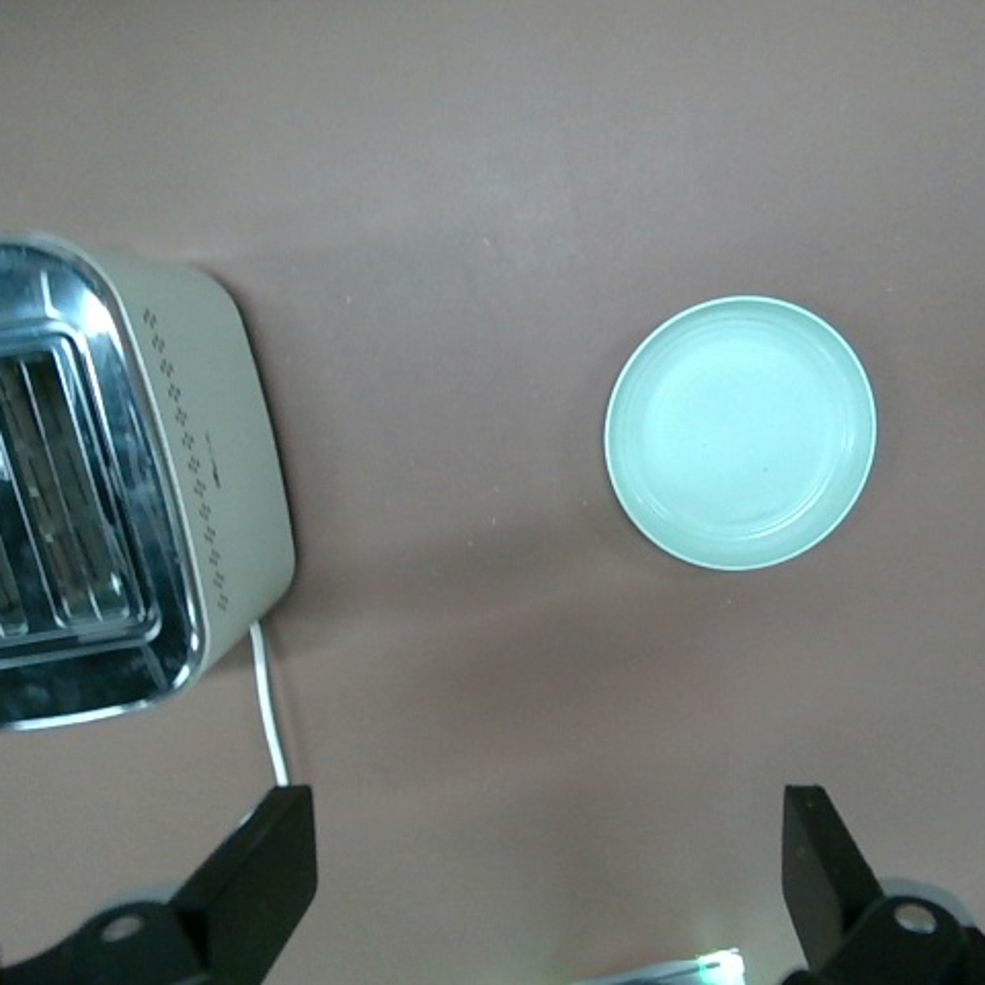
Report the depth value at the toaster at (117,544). 40.3 centimetres
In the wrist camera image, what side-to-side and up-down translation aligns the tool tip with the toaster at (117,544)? 23.7 centimetres to the left; 1.9 centimetres up
